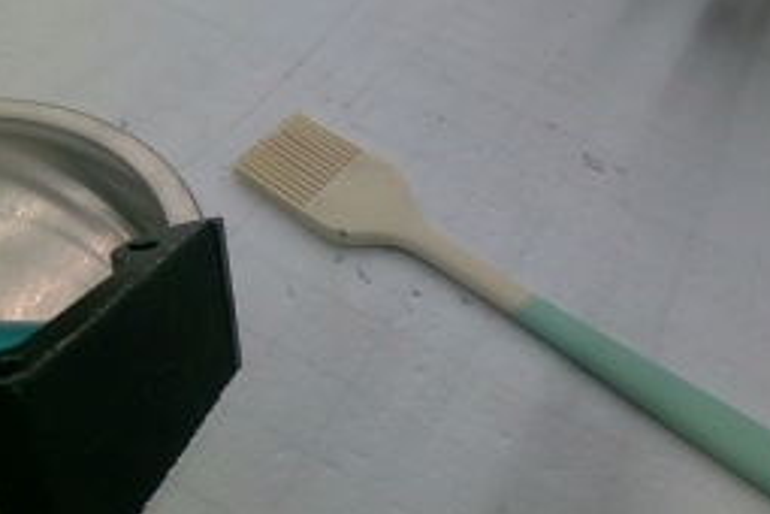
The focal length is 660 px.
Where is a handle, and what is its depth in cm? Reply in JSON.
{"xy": [765, 461], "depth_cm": 17.0}
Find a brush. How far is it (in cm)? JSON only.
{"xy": [324, 179], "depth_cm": 19.9}
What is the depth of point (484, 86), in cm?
24.7
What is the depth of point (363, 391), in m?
0.169
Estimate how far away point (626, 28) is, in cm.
28.4
